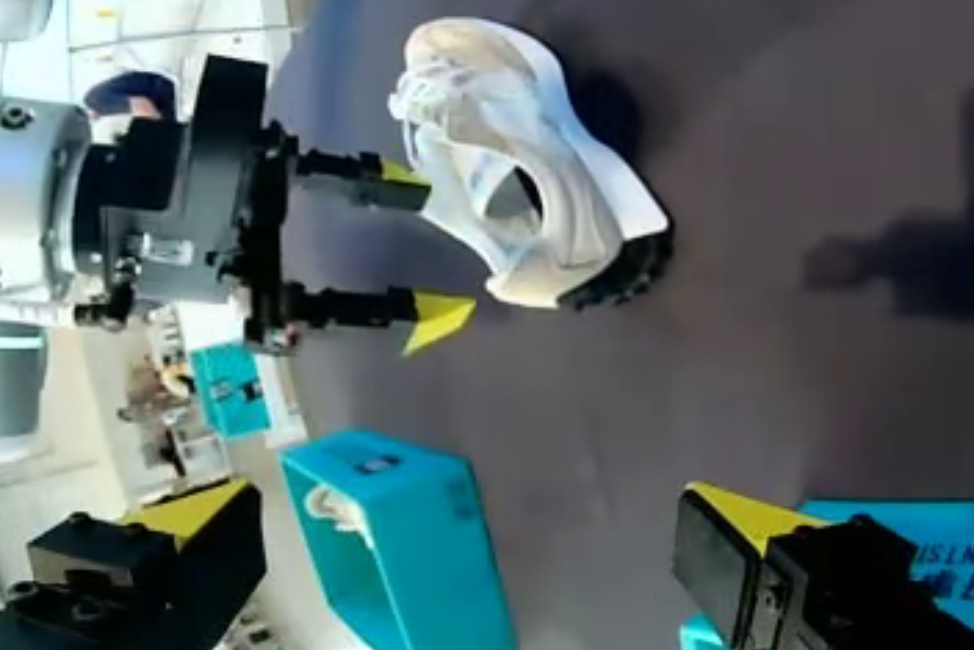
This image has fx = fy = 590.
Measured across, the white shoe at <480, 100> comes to 0.133 m.
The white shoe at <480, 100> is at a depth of 0.390 m.
